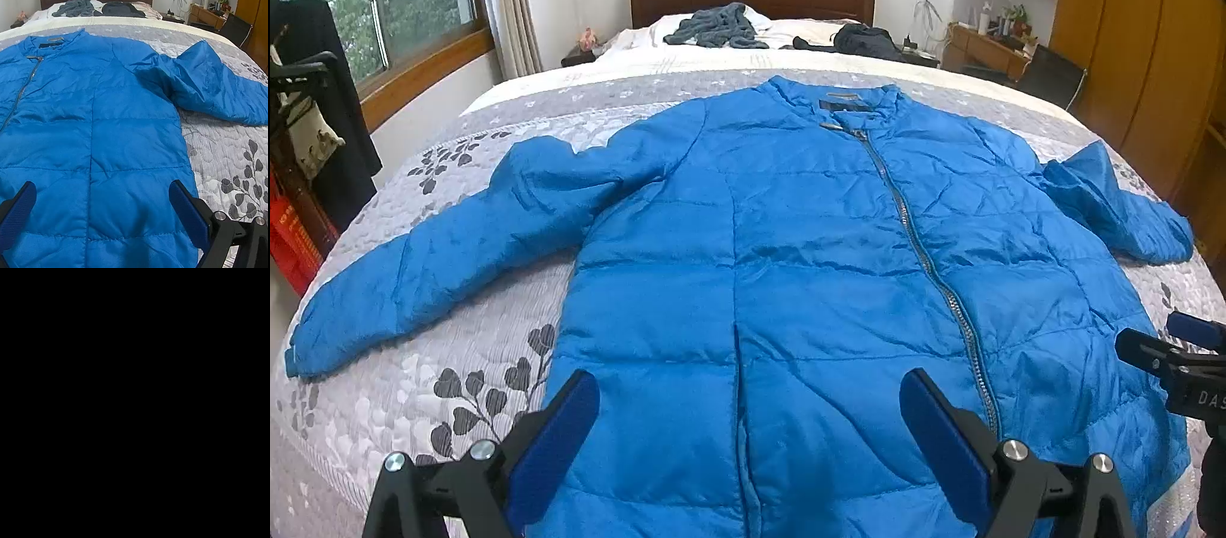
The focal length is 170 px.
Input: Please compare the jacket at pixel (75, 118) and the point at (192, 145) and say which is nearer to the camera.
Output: The jacket at pixel (75, 118)
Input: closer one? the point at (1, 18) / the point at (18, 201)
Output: The point at (18, 201)
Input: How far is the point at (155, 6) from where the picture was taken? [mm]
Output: 2186mm
